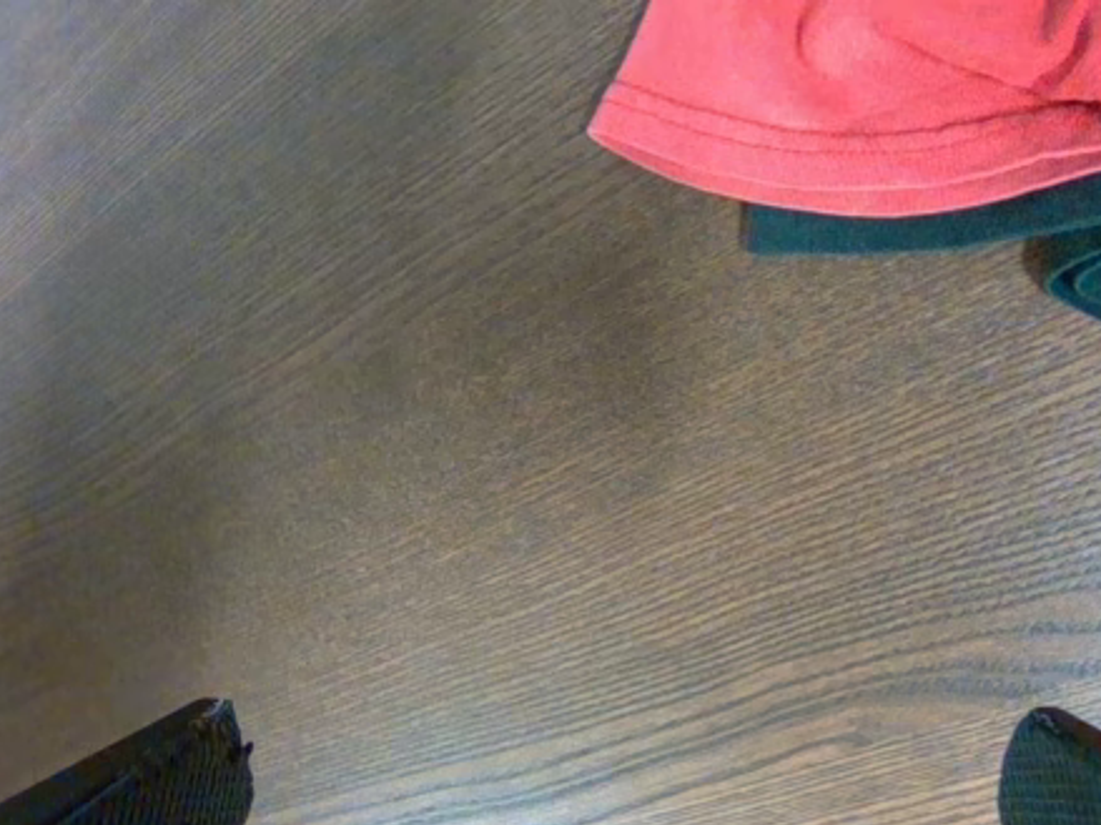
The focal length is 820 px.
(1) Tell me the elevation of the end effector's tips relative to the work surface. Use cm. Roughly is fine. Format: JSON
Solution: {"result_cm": 14}
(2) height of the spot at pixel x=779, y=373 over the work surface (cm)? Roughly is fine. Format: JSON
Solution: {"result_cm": 0}
